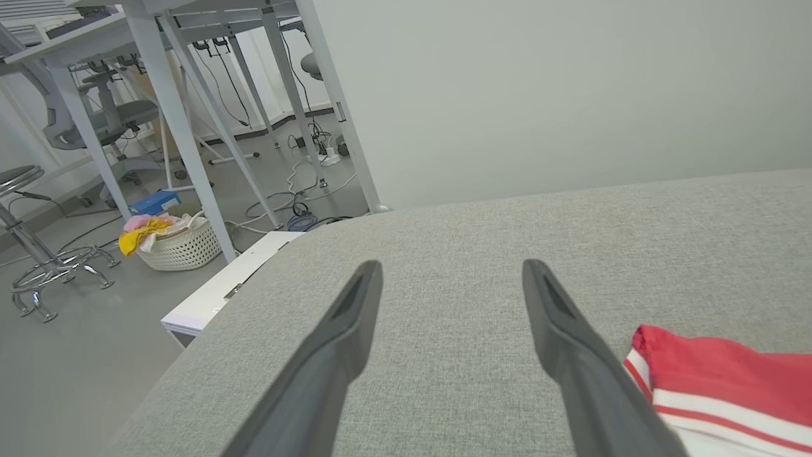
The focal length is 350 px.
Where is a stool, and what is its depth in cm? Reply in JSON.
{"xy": [57, 265], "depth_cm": 138.7}
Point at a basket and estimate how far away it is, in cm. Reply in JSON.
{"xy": [184, 251], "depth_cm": 114.7}
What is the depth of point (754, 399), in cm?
15.9
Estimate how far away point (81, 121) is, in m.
1.197
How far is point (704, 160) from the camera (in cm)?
56.4
